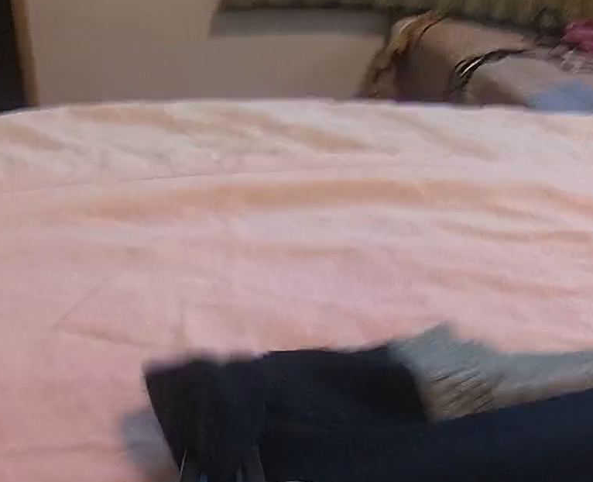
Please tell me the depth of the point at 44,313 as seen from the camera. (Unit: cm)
~24.0 centimetres.
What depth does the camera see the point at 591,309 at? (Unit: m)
~0.272 metres.
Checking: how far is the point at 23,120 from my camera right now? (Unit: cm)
~45.3 centimetres.
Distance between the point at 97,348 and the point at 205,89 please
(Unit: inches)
~43.1 inches.
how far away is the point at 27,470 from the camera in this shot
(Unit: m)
~0.168 metres.
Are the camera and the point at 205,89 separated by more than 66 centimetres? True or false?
True.
